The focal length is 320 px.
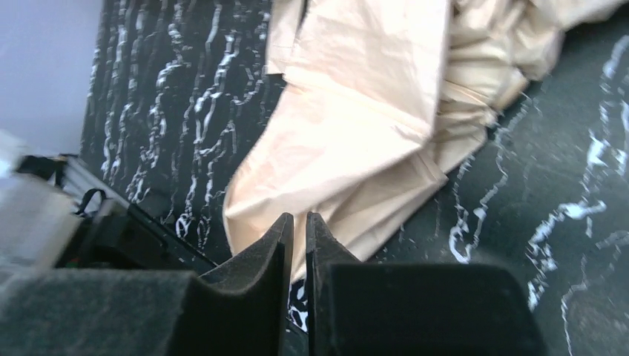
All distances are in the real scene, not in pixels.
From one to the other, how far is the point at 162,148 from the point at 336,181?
37.2 centimetres

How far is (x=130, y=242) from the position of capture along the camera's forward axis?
198 mm

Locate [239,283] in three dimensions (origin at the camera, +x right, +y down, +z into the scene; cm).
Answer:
(-1.6, 2.2, 6.9)

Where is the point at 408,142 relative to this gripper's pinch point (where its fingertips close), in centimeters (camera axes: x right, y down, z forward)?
(6.3, -4.0, 4.1)

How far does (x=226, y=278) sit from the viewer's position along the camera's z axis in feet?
0.243

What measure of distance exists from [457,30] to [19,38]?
2.369ft

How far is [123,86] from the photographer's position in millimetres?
548

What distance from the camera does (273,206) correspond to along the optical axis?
0.214 metres

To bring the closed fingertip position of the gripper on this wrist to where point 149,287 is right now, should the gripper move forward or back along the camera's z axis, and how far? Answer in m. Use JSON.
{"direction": "back", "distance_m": 0.117}

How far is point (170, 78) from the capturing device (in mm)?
467

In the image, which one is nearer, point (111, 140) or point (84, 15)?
point (111, 140)

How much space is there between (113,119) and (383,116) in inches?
21.46

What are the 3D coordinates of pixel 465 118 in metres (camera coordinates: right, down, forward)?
(0.104, -0.043, 0.221)

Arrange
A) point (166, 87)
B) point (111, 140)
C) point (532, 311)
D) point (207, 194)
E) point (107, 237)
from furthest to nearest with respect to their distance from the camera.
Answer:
point (111, 140) > point (166, 87) > point (207, 194) > point (107, 237) > point (532, 311)

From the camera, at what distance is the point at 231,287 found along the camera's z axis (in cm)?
6.7

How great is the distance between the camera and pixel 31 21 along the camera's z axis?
0.562 m

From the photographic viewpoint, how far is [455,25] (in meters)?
0.195

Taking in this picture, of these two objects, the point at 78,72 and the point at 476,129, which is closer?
the point at 476,129

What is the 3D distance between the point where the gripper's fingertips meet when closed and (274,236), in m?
0.039

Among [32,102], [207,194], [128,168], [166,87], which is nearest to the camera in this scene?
[207,194]

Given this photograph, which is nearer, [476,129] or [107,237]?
[107,237]

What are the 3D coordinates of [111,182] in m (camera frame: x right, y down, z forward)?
(-0.362, 0.003, 0.567)

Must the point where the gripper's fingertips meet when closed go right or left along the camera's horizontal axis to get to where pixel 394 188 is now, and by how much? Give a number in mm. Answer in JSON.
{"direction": "right", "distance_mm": 67}

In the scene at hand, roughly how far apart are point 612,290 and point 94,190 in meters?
0.674

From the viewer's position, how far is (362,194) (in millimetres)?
241

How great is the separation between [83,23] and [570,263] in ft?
2.687

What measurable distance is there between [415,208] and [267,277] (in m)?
0.201
